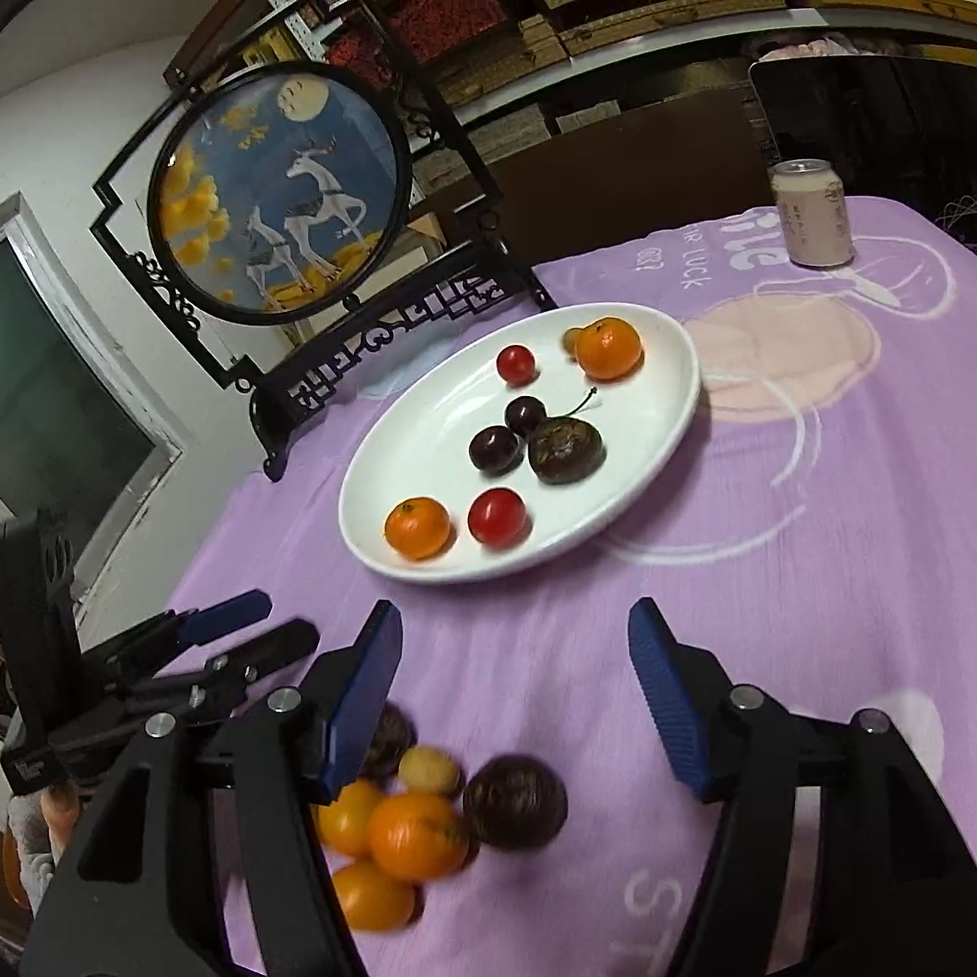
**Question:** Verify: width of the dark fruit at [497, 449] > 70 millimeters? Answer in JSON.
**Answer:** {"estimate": false}

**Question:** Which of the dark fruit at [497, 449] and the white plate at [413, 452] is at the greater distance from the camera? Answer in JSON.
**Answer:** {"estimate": "white plate"}

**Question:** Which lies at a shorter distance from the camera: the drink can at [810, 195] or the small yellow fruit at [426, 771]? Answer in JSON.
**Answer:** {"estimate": "small yellow fruit"}

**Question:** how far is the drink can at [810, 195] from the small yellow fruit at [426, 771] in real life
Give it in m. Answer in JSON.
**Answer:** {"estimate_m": 0.453}

